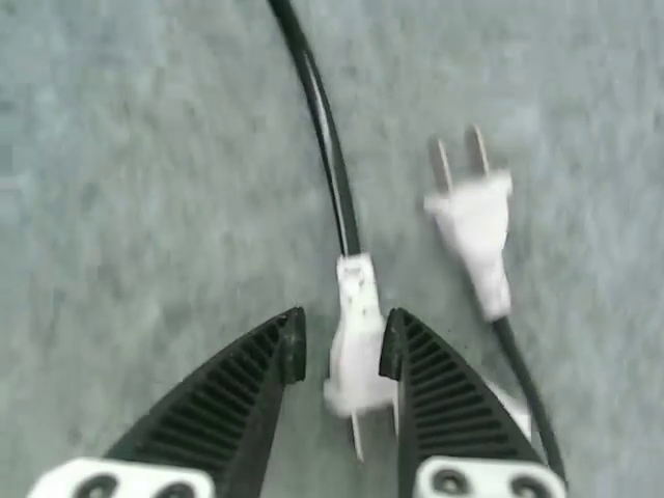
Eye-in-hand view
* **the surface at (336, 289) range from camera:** 0.132 m
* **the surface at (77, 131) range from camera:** 0.110 m
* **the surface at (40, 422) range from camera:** 0.112 m
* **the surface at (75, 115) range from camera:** 0.110 m
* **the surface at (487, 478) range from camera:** 0.074 m
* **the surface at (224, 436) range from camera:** 0.084 m
